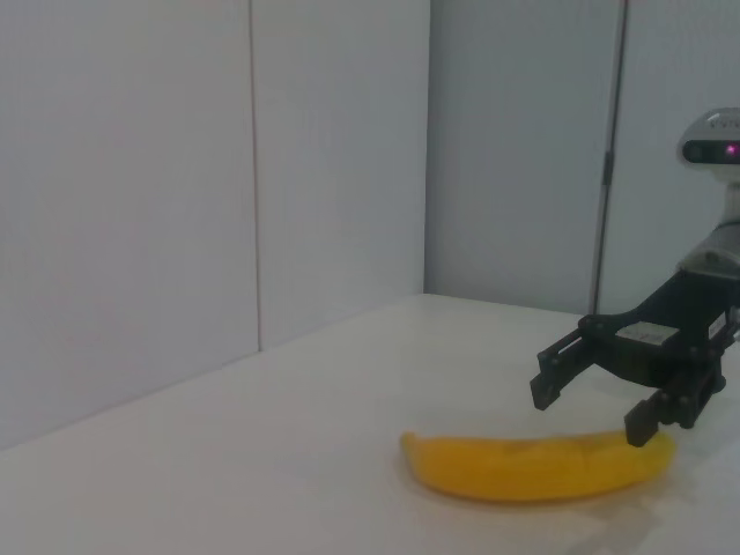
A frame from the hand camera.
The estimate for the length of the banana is 7 in.
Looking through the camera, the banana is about 17 in away.
